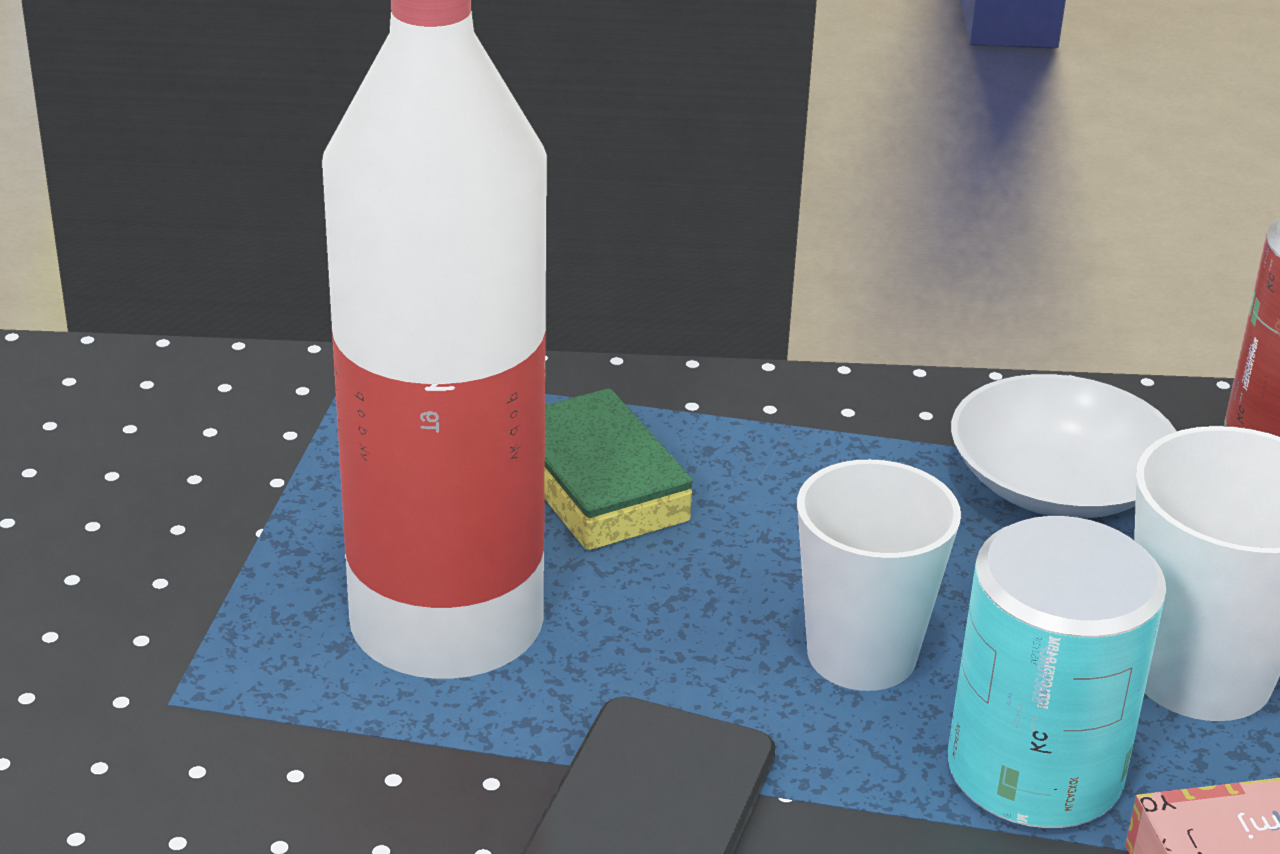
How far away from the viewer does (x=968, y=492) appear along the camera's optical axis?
1082 millimetres

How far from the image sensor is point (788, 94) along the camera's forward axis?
217.1 cm

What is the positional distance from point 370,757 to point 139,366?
330mm

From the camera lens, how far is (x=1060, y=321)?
106.44 inches

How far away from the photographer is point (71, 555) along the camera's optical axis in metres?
1.02

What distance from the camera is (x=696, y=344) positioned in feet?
7.68

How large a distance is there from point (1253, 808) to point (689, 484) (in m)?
0.31

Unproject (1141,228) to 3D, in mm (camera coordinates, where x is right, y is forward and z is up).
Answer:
(667, 2904, 264)

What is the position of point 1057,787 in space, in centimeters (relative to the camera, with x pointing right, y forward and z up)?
(16.7, 87.3, -14.4)

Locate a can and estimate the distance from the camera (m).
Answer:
[1054,670], 0.840 m

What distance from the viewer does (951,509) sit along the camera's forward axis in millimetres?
934

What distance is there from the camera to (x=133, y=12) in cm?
213.9

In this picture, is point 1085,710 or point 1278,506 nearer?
point 1085,710

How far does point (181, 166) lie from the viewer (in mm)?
2235

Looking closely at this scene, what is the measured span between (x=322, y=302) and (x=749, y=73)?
0.52m

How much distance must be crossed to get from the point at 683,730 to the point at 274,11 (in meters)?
1.38

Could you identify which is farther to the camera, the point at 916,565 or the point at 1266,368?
the point at 1266,368

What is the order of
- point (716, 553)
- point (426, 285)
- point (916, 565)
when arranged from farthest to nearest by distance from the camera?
point (716, 553) → point (916, 565) → point (426, 285)
